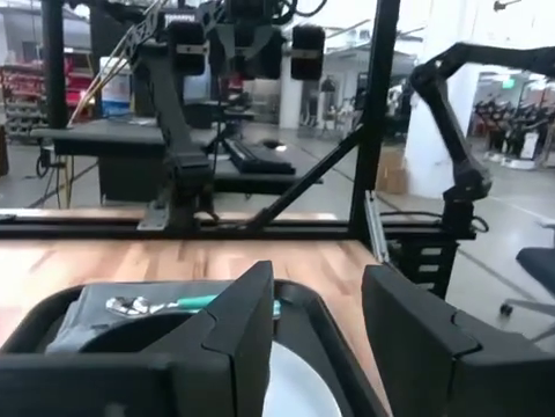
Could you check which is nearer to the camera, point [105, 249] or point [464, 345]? point [464, 345]
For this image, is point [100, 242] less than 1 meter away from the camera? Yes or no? yes
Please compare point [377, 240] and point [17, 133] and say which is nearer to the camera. point [377, 240]
